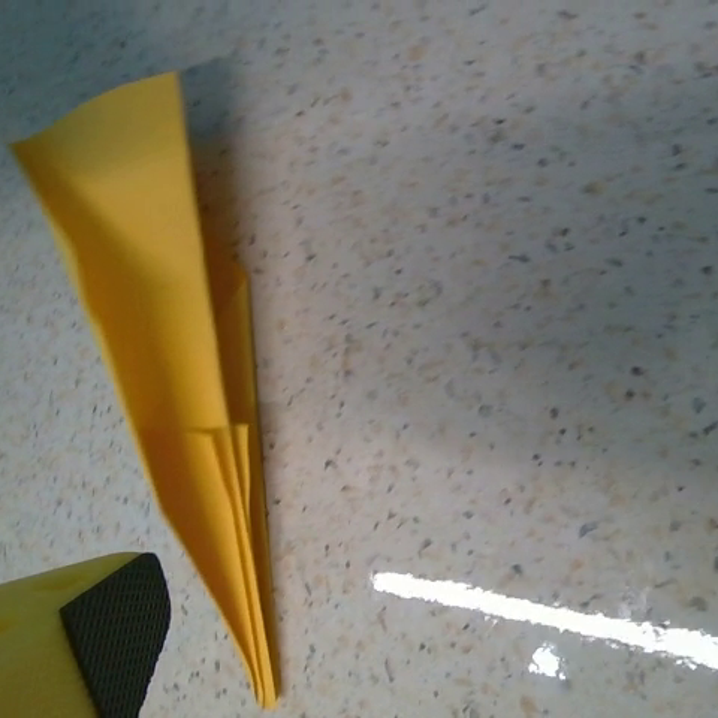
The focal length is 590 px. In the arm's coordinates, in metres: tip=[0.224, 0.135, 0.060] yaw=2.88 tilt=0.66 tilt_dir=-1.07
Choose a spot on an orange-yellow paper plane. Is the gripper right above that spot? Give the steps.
Orange-yellow paper plane: at (165, 298)
Going straight down, the gripper lands at: (552, 508)
Error right in the image ≈ -0.113 m
Error up in the image ≈ 0.057 m
Image right, in the arm's axes = (cos(yaw), sin(yaw)) = (cos(2.88), sin(2.88)) = (-0.966, 0.259)
Image up, in the arm's axes = (-sin(yaw), cos(yaw)) = (-0.259, -0.966)
Move = error right · image right + error up · image up = -0.113 · (-0.966, 0.259) + 0.057 · (-0.259, -0.966) = (0.094, -0.084) m
Goal = tip + move = (0.224, 0.135) + (0.094, -0.084) = (0.318, 0.051) m
Distance to move = √(0.094² + (-0.084)²) = 0.126 m
Lined up (within 0.02 m)? 0.126 ≥ 0.02, so no
